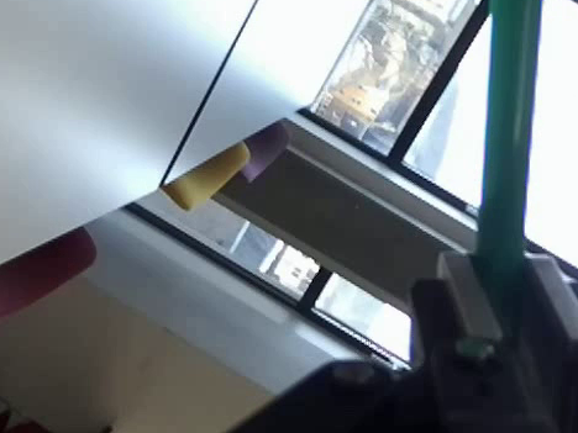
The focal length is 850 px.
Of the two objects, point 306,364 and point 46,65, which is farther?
point 306,364

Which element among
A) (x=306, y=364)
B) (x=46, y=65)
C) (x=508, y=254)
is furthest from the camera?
(x=306, y=364)

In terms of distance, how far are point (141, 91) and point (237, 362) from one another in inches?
84.58

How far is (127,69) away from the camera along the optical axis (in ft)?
3.940

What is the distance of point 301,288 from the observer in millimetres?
4151

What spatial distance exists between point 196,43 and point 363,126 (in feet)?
8.216

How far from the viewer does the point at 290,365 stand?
3522 mm

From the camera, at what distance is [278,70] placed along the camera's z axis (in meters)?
2.269

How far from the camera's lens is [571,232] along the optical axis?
12.168 ft

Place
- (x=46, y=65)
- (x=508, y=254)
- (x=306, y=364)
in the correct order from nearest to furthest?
(x=508, y=254)
(x=46, y=65)
(x=306, y=364)

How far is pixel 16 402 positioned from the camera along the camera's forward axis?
3477 millimetres

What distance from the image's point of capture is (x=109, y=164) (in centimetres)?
138.2

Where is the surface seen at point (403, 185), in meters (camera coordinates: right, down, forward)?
(0.486, -0.131, 3.551)

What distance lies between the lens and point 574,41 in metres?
3.544

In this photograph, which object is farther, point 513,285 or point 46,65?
point 46,65

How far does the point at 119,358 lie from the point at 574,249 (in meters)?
2.017

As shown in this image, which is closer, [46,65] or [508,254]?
[508,254]

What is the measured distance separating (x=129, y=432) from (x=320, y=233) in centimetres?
110.0

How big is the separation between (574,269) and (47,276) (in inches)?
113.36

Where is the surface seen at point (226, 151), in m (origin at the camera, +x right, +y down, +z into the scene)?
(-0.166, -0.178, 2.301)

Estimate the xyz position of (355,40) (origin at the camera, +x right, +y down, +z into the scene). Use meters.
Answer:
(0.304, -0.803, 3.822)

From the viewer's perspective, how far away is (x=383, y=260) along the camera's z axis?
3.472 m

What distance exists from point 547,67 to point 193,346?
74.88 inches
